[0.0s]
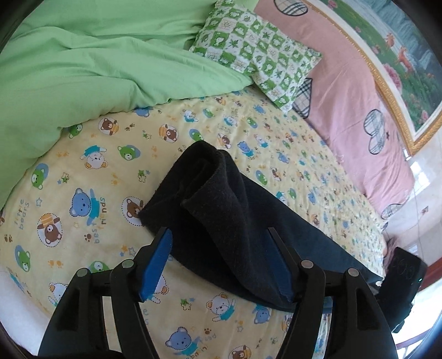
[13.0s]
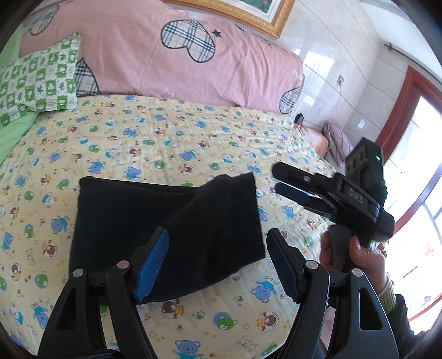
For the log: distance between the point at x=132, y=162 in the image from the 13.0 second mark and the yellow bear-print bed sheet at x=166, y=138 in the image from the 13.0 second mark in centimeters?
around 11.4 centimeters
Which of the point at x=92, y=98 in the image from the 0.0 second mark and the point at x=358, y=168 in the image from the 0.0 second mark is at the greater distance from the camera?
the point at x=358, y=168 in the image from the 0.0 second mark
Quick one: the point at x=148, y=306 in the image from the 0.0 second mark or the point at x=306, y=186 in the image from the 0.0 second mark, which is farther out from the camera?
the point at x=306, y=186 in the image from the 0.0 second mark
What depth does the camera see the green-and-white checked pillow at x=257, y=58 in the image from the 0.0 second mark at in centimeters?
around 32.6 centimeters
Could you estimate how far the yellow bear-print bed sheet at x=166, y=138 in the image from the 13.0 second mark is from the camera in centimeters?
around 39.3 centimeters
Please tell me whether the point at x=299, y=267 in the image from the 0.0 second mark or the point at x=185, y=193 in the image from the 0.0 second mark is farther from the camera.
the point at x=185, y=193 in the image from the 0.0 second mark
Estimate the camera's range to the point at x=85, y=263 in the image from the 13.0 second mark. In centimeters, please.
around 14.0 centimeters
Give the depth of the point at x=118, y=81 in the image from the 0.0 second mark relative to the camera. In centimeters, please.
around 17.2 centimeters
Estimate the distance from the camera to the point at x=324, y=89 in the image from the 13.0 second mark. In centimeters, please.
around 99.9 centimeters
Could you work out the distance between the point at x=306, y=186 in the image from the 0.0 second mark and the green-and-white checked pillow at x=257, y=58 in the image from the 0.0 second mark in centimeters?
around 33.8 centimeters
